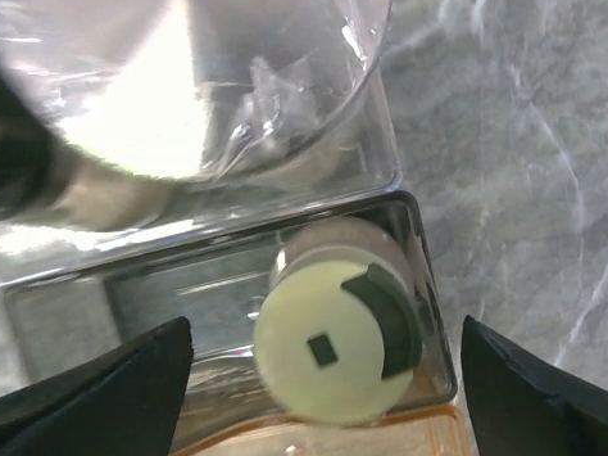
Operator: From the wrist camera view, how far is the pale-yellow jar lid from the fingertips?
Robot: approx. 11mm
